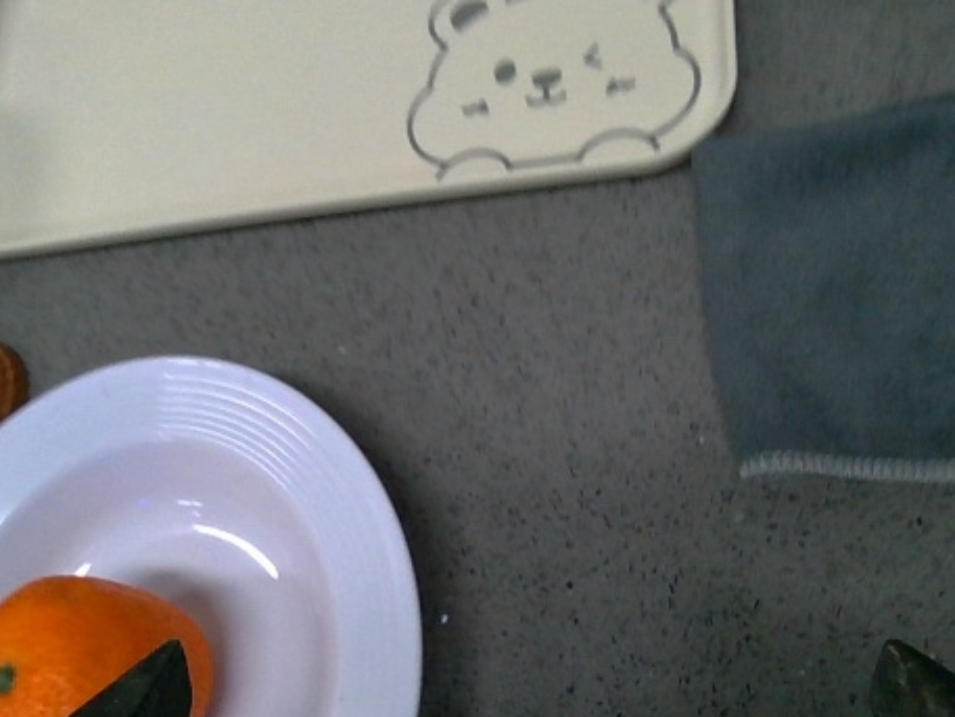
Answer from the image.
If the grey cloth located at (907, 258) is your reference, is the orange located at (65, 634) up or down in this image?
Down

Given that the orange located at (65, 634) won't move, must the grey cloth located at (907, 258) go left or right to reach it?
Left

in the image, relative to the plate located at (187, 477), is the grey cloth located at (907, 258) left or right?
Right

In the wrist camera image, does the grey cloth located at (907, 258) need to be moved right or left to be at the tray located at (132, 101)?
Left

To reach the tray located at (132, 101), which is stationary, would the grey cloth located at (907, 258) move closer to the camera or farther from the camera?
Farther

